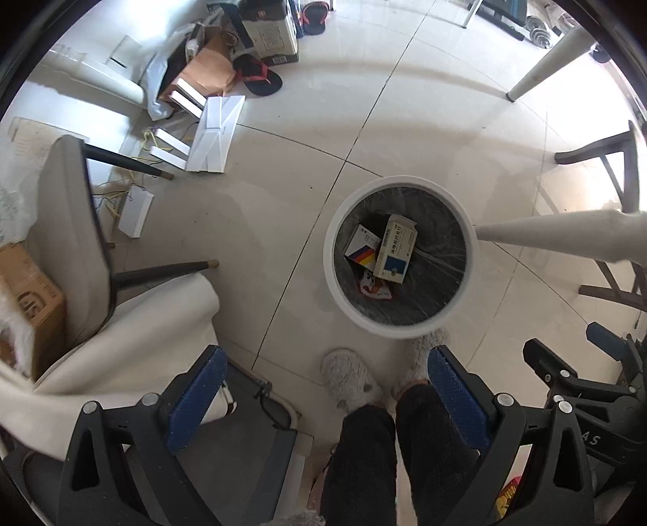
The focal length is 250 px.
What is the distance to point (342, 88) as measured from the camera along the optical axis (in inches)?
22.51

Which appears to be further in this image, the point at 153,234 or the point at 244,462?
the point at 153,234

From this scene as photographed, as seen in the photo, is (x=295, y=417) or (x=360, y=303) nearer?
(x=360, y=303)

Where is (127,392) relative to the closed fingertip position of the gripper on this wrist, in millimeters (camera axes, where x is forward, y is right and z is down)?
(142, -323, 157)

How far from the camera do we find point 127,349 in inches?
12.33

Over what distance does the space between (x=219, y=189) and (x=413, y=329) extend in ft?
2.00

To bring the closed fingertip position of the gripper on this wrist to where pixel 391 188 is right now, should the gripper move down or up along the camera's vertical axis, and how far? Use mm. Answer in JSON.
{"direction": "up", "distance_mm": 169}

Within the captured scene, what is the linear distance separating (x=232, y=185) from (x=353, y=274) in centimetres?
42.5

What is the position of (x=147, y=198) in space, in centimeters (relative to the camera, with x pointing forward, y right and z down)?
(62.5, -57.9, -24.9)

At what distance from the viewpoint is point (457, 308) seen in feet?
1.17

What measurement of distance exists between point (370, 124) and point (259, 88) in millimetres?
356

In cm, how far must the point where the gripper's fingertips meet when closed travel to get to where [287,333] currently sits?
55.6

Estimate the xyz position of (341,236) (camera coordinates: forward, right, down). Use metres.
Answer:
(0.408, 0.025, -0.064)

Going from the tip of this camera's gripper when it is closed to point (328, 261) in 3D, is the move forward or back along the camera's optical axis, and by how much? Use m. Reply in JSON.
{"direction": "forward", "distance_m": 0.232}

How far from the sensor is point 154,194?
645 mm

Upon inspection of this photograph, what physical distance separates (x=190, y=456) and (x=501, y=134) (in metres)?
1.17

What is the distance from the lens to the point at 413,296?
466mm

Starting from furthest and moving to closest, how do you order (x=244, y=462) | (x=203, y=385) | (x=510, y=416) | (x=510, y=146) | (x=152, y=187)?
(x=152, y=187), (x=510, y=146), (x=244, y=462), (x=203, y=385), (x=510, y=416)

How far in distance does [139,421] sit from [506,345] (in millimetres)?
875

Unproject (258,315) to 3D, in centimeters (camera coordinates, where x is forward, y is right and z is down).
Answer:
(66.3, -18.6, 11.2)

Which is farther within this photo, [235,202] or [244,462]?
[235,202]

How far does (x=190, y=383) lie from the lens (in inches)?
2.91

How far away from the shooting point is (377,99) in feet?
1.87

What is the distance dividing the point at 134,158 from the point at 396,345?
40.10 inches

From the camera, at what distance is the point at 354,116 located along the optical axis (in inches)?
22.88

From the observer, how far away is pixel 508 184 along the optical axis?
56.6cm

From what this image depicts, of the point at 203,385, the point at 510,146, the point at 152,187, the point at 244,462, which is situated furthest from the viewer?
the point at 152,187
